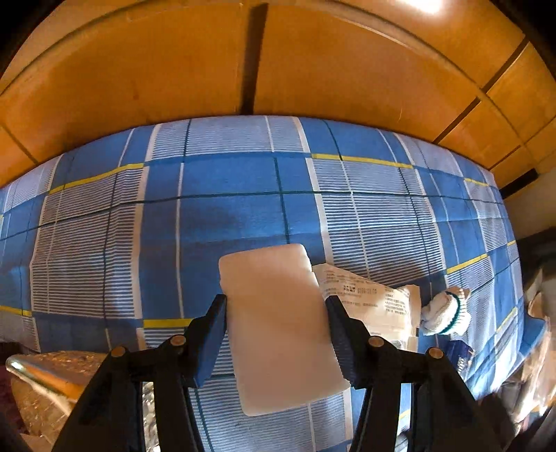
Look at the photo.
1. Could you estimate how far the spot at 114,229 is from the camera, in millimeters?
165 millimeters.
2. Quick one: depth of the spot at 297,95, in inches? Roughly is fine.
9 inches.
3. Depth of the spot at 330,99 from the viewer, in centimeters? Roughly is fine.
24 centimeters.
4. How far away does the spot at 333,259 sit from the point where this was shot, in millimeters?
197 millimeters.
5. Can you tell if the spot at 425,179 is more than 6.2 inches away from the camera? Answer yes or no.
Yes.
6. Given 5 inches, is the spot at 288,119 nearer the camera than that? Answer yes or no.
No.
